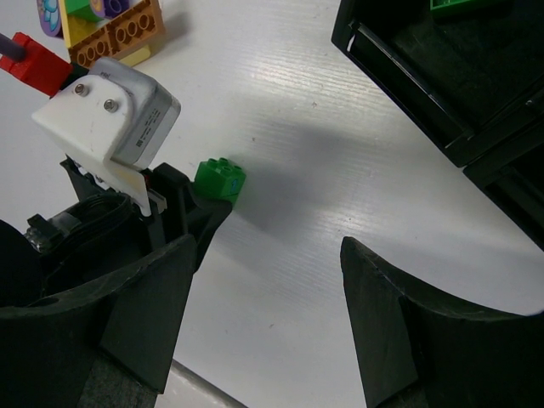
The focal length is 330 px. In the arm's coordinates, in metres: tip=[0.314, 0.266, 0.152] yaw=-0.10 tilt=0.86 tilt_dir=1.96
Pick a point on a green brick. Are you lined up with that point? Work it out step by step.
Green brick: at (219, 178)
Going straight down, the gripper lands at: (353, 205)
Offset right in the image ≈ -0.103 m
Offset up in the image ≈ 0.019 m
Image right, in the arm's axes = (cos(yaw), sin(yaw)) = (cos(-0.10), sin(-0.10)) = (0.995, -0.100)
Image up, in the arm's axes = (-sin(yaw), cos(yaw)) = (0.100, 0.995)
Move = offset right · image right + offset up · image up = -0.103 · (0.995, -0.100) + 0.019 · (0.100, 0.995) = (-0.101, 0.029) m
Goal = tip + move = (0.314, 0.266) + (-0.101, 0.029) = (0.213, 0.295) m
Distance to move = √((-0.101)² + 0.029²) = 0.105 m
Lined up (within 0.02 m)? 0.105 ≥ 0.02, so no
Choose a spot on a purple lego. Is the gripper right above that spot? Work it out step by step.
Purple lego: at (49, 23)
Going straight down, the gripper lands at: (353, 205)
Offset right in the image ≈ -0.318 m
Offset up in the image ≈ 0.177 m
Image right, in the arm's axes = (cos(yaw), sin(yaw)) = (cos(-0.10), sin(-0.10)) = (0.995, -0.100)
Image up, in the arm's axes = (-sin(yaw), cos(yaw)) = (0.100, 0.995)
Move = offset right · image right + offset up · image up = -0.318 · (0.995, -0.100) + 0.177 · (0.100, 0.995) = (-0.299, 0.208) m
Goal = tip + move = (0.314, 0.266) + (-0.299, 0.208) = (0.015, 0.474) m
Distance to move = √((-0.299)² + 0.208²) = 0.364 m
Lined up (within 0.02 m)? 0.364 ≥ 0.02, so no
